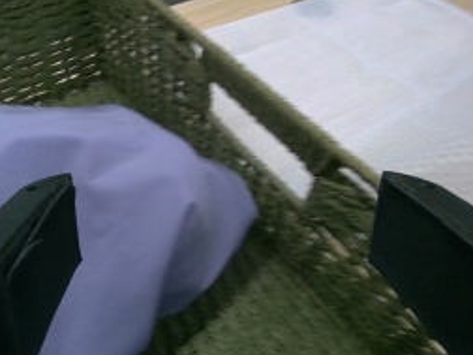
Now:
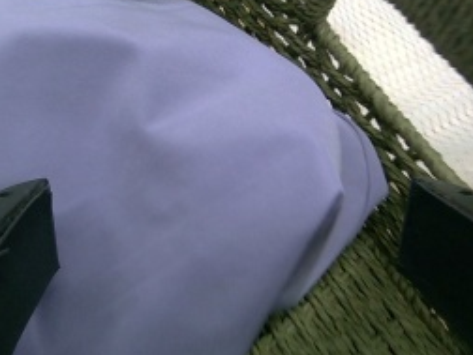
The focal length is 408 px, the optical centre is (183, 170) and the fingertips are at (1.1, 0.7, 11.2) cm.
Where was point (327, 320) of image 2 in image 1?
[247, 316]
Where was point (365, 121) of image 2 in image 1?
[244, 169]
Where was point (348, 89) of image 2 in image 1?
[231, 150]
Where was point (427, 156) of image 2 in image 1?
[278, 185]
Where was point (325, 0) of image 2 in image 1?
[204, 99]
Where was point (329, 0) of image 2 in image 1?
[206, 99]
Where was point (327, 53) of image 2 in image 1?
[216, 130]
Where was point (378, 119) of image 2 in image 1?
[250, 166]
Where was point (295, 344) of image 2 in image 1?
[224, 335]
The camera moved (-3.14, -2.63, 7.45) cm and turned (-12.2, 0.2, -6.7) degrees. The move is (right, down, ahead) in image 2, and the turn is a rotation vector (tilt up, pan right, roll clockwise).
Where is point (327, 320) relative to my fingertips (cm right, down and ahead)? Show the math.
In image 1: (247, 316)
Lens distortion: small
With the camera's turn undone = (247, 316) rotated by (12.2, -0.2, 6.7) degrees = (231, 230)
Parallax in x = 231 - 327 = -96 px
Pixels from centre = 231 - 183 = 48 px
Depth = (focal length * move right - pixels from centre * move ahead) / parallax = (408 * (-3.14) - 48 * 7.45) / (-96) = (-1281.12 - 357.6) / (-96) = -1638.72 / (-96) = 17.1 cm
Right of the camera = (x - centre x) * depth / focal length = (327 - 183) * 17.1 / 408 = 6.0 cm
Down from the camera = (y - centre y) * depth / focal length = (320 - 170) * 17.1 / 408 = 6.3 cm
Offset = (right, down, depth) - fingertips = (6.0, 6.3, 17.1) - (1.1, 0.7, 11.2) = (4.9, 5.6, 5.9) cm
Would closing now pinch that exact spot? no
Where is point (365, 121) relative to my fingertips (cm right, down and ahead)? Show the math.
In image 1: (244, 169)
Lens distortion: small
With the camera's turn undone = (244, 169) rotated by (12.2, -0.2, 6.7) degrees = (249, 88)
Parallax in x = 249 - 365 = -116 px
Pixels from centre = 249 - 183 = 66 px
Depth = (focal length * move right - pixels from centre * move ahead) / parallax = (408 * (-3.14) - 66 * 7.45) / (-116) = (-1281.12 - 491.7) / (-116) = -1772.82 / (-116) = 15.3 cm
Right of the camera = (x - centre x) * depth / focal length = (365 - 183) * 15.3 / 408 = 6.8 cm
Down from the camera = (y - centre y) * depth / focal length = (121 - 170) * 15.3 / 408 = -1.8 cm
Offset = (right, down, depth) - fingertips = (6.8, -1.8, 15.3) - (1.1, 0.7, 11.2) = (5.7, -2.5, 4.1) cm
Would closing now pinch that exact spot? no
